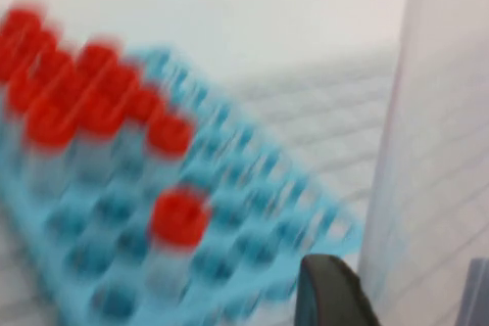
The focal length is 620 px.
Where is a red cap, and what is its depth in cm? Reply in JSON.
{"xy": [180, 216], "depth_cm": 30.0}
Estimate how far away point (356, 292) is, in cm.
9.7
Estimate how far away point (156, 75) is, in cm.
53.3
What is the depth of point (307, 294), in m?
0.104
